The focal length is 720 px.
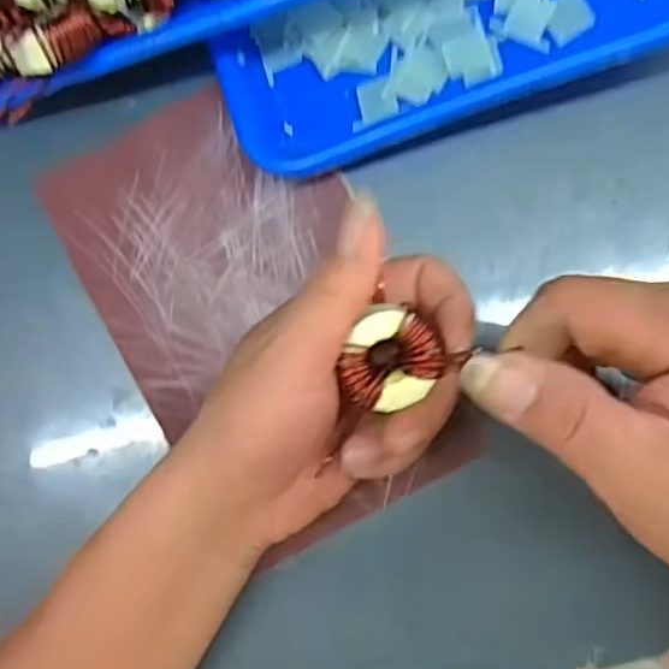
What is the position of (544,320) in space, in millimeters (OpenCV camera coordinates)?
(70, -5, 247)

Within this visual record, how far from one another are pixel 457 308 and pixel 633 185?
15.0 centimetres

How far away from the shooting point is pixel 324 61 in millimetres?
365

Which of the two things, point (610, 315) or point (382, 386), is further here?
point (382, 386)

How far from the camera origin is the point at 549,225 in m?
0.369

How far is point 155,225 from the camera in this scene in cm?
37.2

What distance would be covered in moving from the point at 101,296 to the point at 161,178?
0.227 ft

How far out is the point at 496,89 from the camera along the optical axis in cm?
34.1

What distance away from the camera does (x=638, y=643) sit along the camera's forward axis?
1.130ft

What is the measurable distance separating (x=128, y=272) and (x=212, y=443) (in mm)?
144

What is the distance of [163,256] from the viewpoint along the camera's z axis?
0.371m

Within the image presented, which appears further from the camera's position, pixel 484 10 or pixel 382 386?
pixel 484 10

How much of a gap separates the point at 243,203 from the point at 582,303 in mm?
191

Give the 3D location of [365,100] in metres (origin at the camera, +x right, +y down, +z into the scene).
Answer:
(0.015, -0.116, 0.362)

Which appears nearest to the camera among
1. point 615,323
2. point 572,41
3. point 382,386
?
point 615,323

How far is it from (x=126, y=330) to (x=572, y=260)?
227mm

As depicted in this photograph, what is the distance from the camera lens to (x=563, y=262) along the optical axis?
1.212 feet

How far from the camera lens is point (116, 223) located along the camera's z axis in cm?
37.1

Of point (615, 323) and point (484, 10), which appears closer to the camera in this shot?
point (615, 323)

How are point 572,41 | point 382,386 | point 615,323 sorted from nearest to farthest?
point 615,323
point 382,386
point 572,41

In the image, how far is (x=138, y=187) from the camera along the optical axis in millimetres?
373

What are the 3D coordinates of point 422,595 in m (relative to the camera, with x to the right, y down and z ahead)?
(0.043, 0.128, 0.355)

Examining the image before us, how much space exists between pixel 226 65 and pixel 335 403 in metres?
0.191
